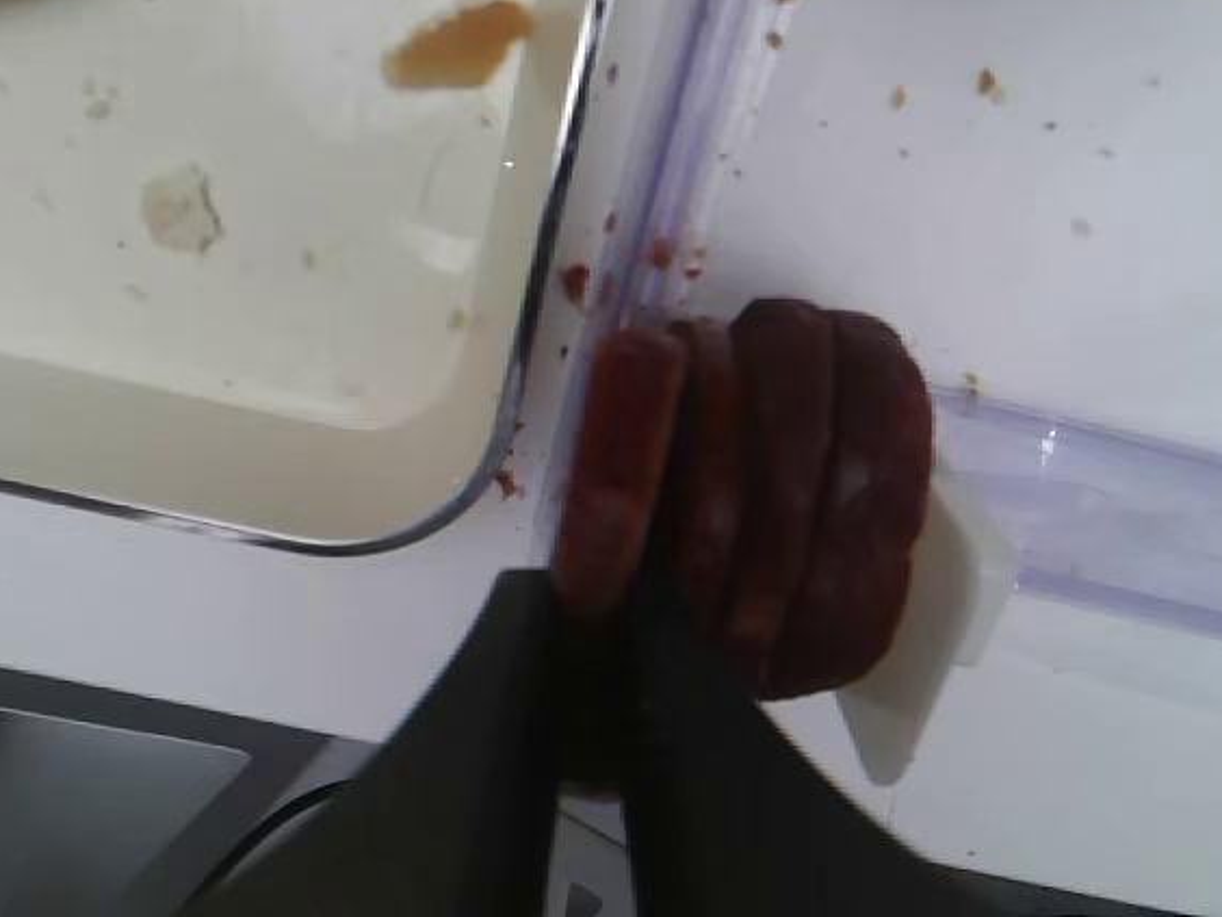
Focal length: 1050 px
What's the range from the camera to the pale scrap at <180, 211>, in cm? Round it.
17 centimeters
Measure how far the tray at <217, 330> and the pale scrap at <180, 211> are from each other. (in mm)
21 millimeters
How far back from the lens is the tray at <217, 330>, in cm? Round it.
18 centimeters
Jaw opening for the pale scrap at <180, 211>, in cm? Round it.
1 centimeter
